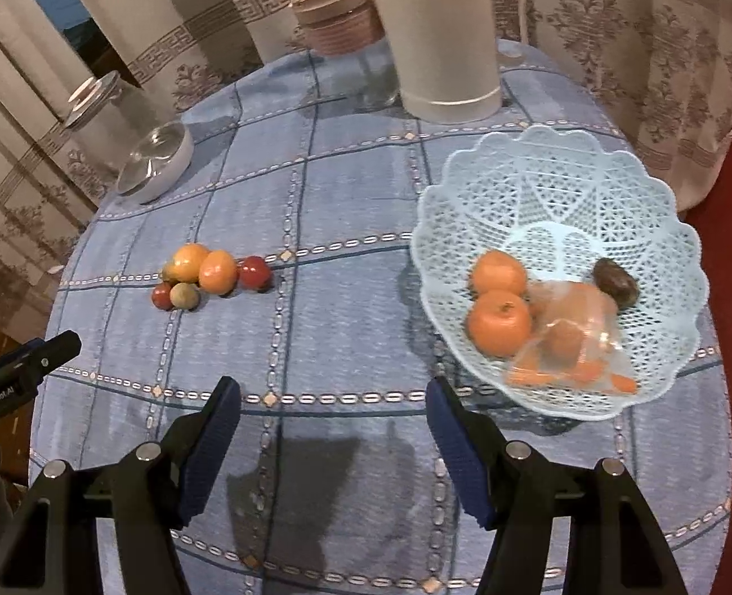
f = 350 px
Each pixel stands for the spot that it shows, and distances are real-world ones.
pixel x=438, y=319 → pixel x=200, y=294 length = 240 millimetres
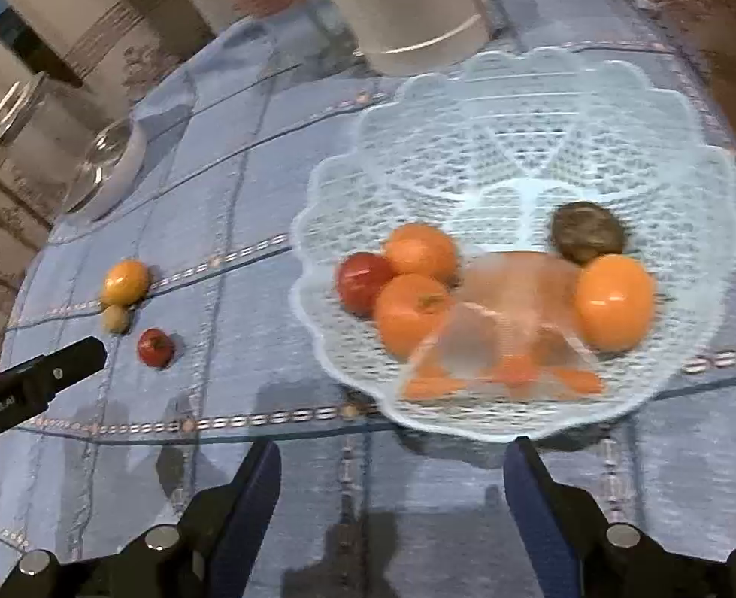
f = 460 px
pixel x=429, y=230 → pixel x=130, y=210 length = 398 millimetres
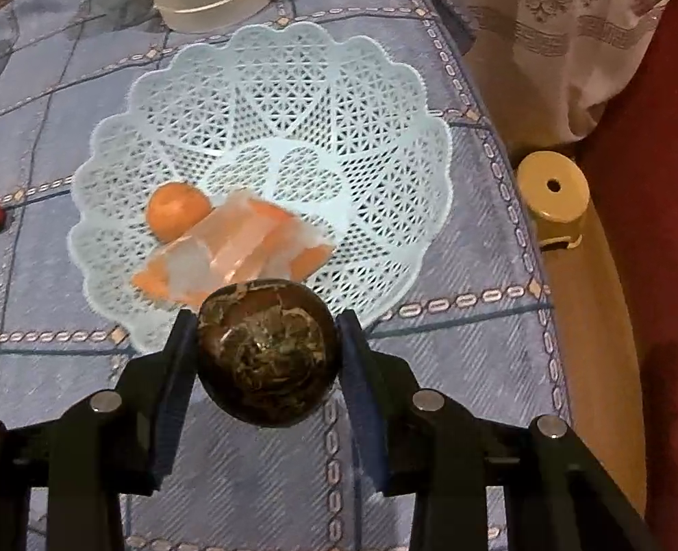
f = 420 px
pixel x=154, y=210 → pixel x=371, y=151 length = 134 millimetres
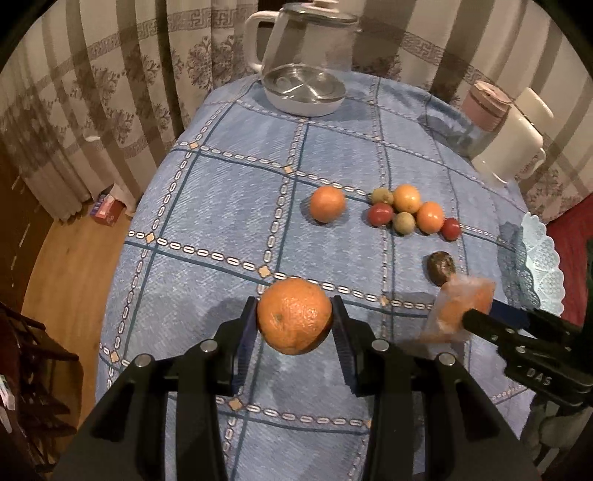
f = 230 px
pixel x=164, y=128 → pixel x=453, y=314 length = 759 millimetres
